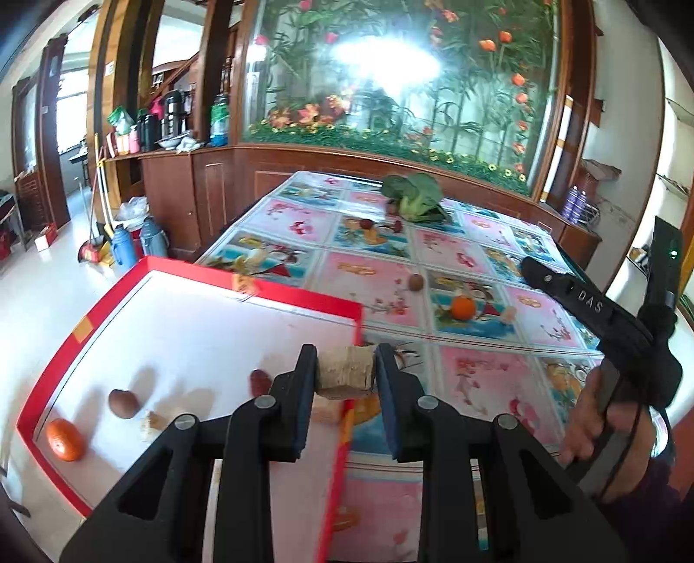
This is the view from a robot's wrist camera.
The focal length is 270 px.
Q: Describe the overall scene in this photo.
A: A black gripper holds a pale block above a white tray with a red rim, beside a table covered in a colourful picture-patterned cloth. Small round items, some orange fruit and a leafy green vegetable are spread over the tray and table. Behind them are dark wooden cabinets and a large glass panel decorated with plants and flowers, and a hand at the right holds another black device.
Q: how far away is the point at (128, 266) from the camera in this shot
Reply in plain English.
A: It's 1.235 m away.
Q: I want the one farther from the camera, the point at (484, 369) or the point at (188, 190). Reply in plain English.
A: Farther: the point at (188, 190)
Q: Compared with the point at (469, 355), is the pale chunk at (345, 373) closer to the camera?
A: Yes
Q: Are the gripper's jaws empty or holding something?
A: They are closed around a pale, block-shaped piece.
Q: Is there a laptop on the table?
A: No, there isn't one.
